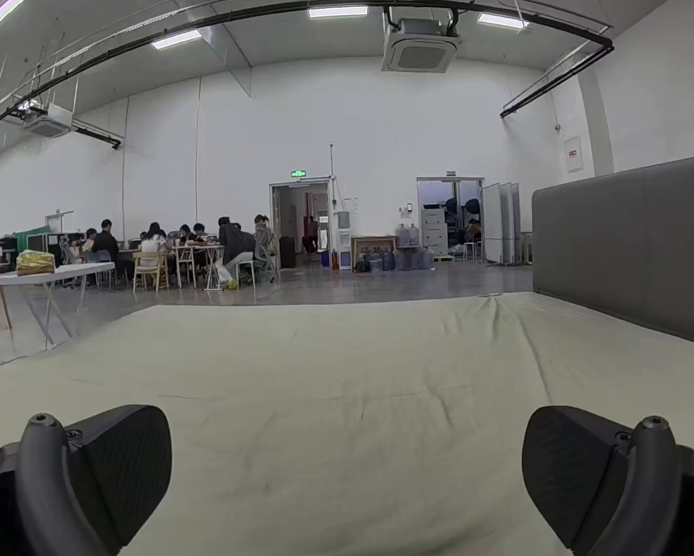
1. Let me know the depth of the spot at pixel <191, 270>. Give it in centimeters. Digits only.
540.3
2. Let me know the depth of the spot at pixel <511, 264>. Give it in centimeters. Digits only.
632.2
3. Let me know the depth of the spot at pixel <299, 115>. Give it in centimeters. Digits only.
681.8
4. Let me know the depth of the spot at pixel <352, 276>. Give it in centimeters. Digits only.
618.9
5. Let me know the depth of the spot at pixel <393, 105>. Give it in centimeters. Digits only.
677.8
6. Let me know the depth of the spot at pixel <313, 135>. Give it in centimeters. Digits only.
689.9
